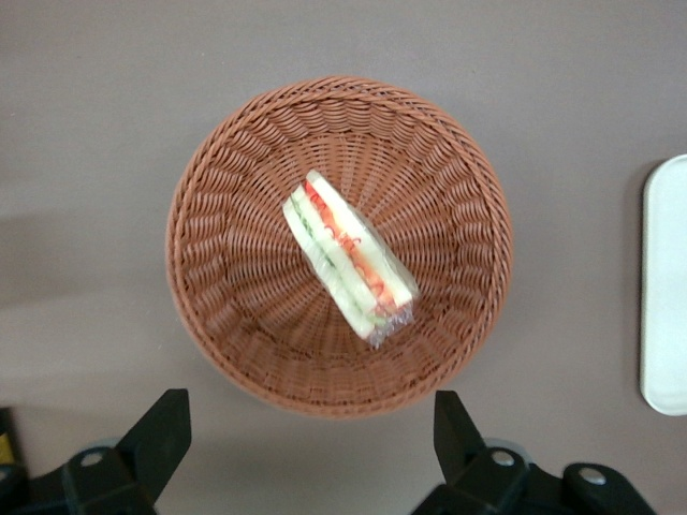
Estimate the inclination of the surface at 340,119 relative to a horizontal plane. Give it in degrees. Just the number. 63
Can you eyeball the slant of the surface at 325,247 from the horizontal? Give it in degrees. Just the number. 43
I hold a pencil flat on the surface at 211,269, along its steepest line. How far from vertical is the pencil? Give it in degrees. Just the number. 29
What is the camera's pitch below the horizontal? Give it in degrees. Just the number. 79
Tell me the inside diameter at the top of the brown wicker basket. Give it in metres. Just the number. 0.27
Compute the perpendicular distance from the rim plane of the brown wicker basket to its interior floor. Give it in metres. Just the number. 0.05
